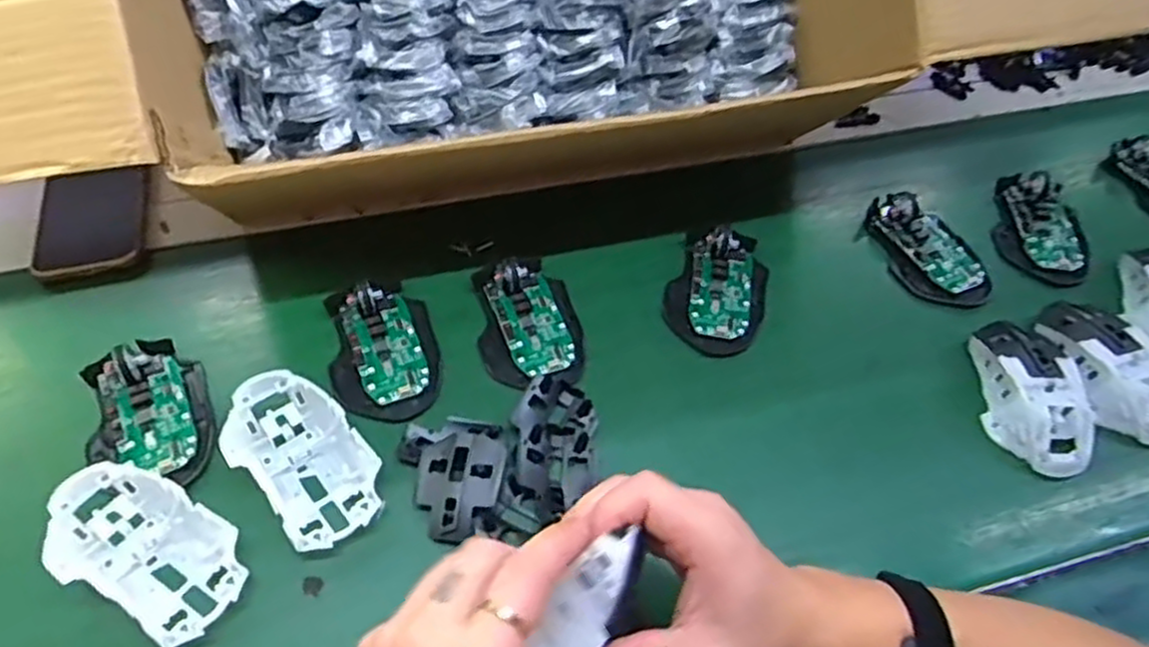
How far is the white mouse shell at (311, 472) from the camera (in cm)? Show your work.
Opposite edges: (241, 383), (358, 529)
Real span ≈ 11.6 cm
Span in the image = √((358 − 241)² + (529 − 383)²) = 187 px
Focal length ≈ 740 px
Distance from the camera = focal length × real span ÷ span in the image = 740 × 11.6 ÷ 187 = 45.9 cm
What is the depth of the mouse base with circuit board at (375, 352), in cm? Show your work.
Opposite edges: (382, 281), (382, 421)
Real span ≈ 9.8 cm
Span in the image = 421 − 281 = 140 px
Distance from the camera = focal length × real span ÷ span in the image = 740 × 9.8 ÷ 140 = 51.8 cm
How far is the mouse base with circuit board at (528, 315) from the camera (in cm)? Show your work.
Opposite edges: (523, 257), (523, 389)
Real span ≈ 9.7 cm
Span in the image = 389 − 257 = 132 px
Distance from the camera = focal length × real span ÷ span in the image = 740 × 9.7 ÷ 132 = 54.4 cm
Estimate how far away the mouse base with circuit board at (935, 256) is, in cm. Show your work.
Opposite edges: (871, 202), (981, 305)
Real span ≈ 12.4 cm
Span in the image = √((981 − 871)² + (305 − 202)²) = 151 px
Distance from the camera = focal length × real span ÷ span in the image = 740 × 12.4 ÷ 151 = 60.8 cm
